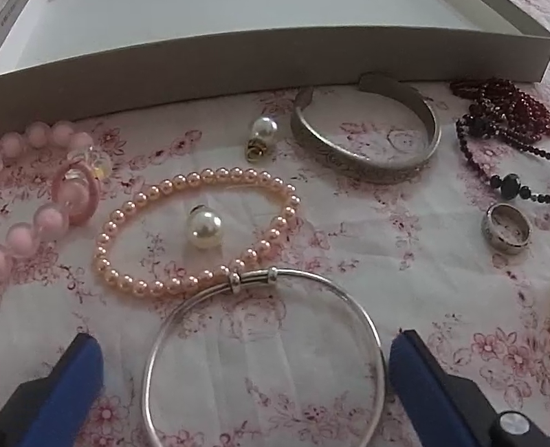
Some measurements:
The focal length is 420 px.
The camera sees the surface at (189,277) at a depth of 13 centimetres.
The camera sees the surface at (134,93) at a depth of 17 centimetres.
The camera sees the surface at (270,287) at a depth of 13 centimetres.
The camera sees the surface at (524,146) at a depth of 18 centimetres.
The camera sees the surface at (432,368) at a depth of 9 centimetres.
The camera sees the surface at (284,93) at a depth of 19 centimetres.
